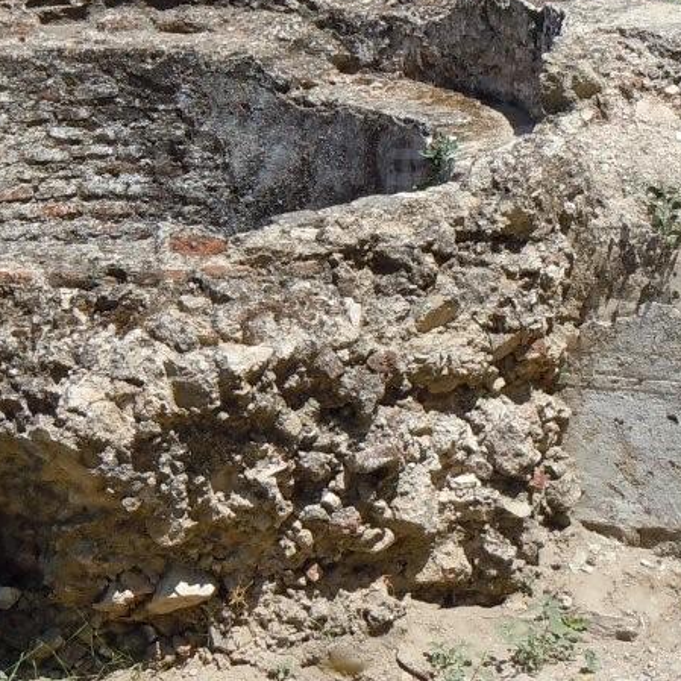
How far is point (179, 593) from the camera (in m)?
4.605
